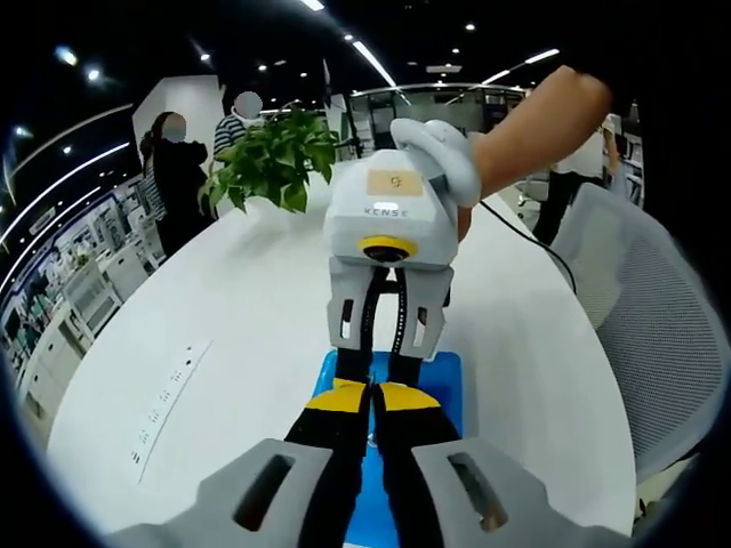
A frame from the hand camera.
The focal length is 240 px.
Of the surface at (524,298) and the surface at (363,95), the camera is farther from the surface at (363,95).
Weighing the surface at (272,290) against the surface at (487,332) for camera distance, the nearer is the surface at (487,332).
In this photo, of the surface at (557,378) and the surface at (348,113), the more distant one is the surface at (348,113).
Along the camera's viewing axis, the surface at (426,190) is 10.1 cm out.
In the real scene, the surface at (557,378) and the surface at (426,190) are separated by 24.8 cm, point to point.
